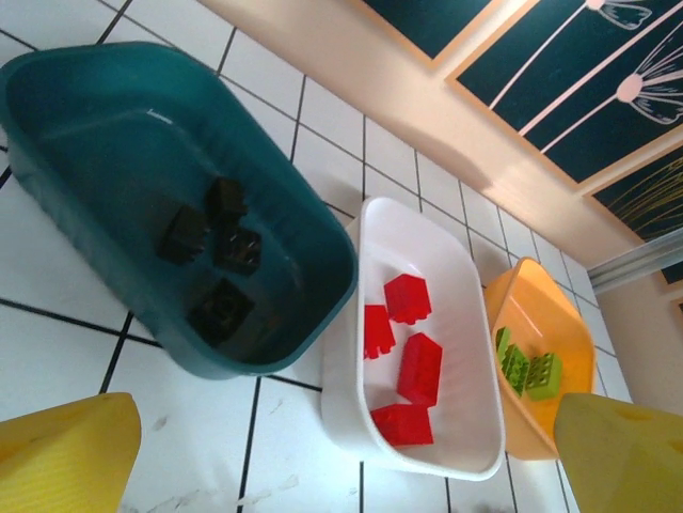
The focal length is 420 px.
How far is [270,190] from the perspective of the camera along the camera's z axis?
36.0 cm

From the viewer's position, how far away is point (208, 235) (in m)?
0.340

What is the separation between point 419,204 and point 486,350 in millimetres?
236

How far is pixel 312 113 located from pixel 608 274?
0.722 m

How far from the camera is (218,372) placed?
0.847 feet

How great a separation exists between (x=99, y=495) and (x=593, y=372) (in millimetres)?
572

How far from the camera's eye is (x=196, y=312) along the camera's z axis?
0.944ft

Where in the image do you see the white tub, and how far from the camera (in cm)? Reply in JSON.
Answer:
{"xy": [470, 322], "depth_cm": 42.9}

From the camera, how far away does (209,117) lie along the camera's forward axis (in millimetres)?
353

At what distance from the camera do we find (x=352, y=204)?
1.582 feet

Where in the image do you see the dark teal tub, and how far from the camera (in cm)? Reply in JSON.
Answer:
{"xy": [97, 119], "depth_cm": 31.9}

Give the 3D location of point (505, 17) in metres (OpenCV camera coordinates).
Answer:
(0.195, -0.283, 0.492)

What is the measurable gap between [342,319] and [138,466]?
170mm

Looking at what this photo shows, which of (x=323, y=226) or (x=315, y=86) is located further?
(x=315, y=86)

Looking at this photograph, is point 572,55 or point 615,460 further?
point 572,55

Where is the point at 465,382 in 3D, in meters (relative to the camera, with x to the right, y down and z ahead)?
(0.121, 0.118, 0.403)

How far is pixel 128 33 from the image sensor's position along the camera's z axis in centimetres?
39.1

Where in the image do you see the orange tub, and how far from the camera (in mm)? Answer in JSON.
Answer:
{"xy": [550, 310], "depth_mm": 584}

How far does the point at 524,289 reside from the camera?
58.6 cm
